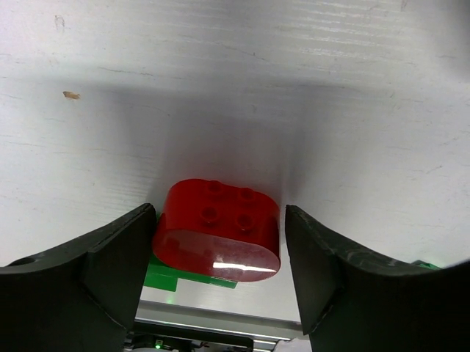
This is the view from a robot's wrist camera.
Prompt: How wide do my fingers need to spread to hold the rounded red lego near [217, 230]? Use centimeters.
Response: Something like 5.7 cm.

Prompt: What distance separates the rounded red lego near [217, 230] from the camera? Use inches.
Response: I'd estimate 5.0 in.

